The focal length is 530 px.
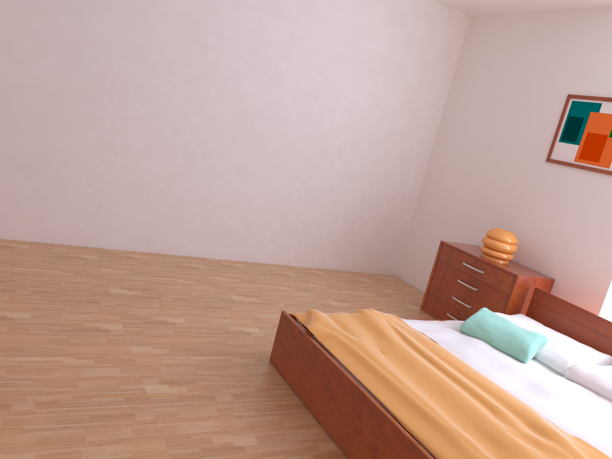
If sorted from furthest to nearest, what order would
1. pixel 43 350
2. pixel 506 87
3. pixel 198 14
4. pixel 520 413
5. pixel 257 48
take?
pixel 506 87, pixel 257 48, pixel 198 14, pixel 43 350, pixel 520 413

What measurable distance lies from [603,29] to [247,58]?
2.62 metres

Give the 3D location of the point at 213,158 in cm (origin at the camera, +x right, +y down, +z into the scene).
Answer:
(-74, -56, 423)

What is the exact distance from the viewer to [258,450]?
2.10 metres

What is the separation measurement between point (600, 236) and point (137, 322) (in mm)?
3087

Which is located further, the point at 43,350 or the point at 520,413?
the point at 43,350

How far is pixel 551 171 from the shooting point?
4.04m

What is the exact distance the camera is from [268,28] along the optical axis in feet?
13.6

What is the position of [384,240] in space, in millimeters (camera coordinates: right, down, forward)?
(781, 110, 5265)

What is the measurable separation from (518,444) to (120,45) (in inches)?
134

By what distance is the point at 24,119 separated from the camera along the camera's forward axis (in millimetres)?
3558

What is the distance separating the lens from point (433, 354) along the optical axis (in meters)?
2.64

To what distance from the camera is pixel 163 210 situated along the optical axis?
4.17m

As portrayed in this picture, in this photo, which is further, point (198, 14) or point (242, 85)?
point (242, 85)

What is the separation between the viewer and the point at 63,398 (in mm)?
2117

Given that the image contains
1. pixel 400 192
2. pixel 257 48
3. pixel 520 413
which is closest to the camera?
pixel 520 413

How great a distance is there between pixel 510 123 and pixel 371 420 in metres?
3.20

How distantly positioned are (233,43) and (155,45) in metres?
0.59

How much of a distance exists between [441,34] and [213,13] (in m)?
2.17

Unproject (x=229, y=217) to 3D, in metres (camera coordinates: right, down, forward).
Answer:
(-0.64, -0.10, 4.44)

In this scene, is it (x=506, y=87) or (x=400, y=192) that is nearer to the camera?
(x=506, y=87)

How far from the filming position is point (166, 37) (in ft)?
12.5

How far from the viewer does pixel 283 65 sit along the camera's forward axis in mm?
4273
